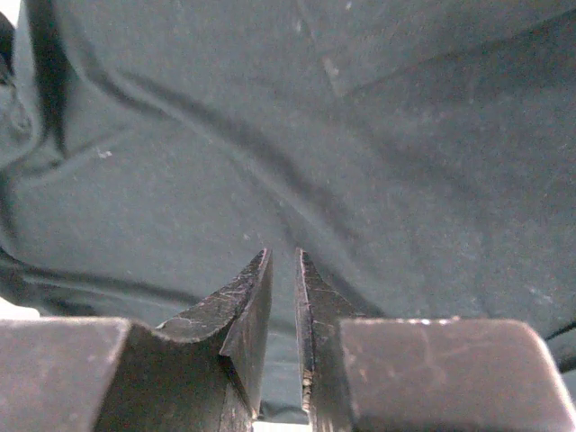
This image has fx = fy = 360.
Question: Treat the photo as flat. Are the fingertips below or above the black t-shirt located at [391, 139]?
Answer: below

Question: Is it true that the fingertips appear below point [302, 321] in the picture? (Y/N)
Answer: N

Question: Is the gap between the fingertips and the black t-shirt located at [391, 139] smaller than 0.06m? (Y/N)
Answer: N

